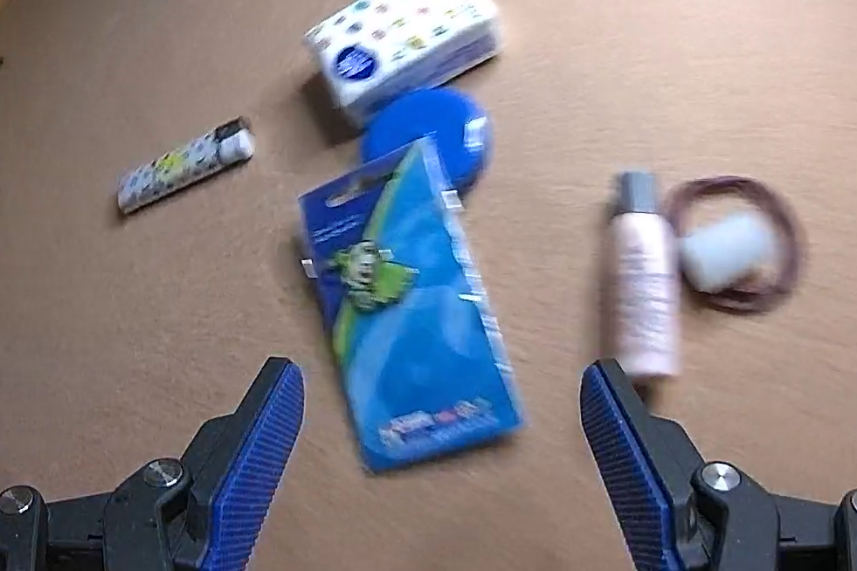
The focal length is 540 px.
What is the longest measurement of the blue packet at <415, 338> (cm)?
around 10.4 cm
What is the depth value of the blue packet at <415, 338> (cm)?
around 17.3 cm
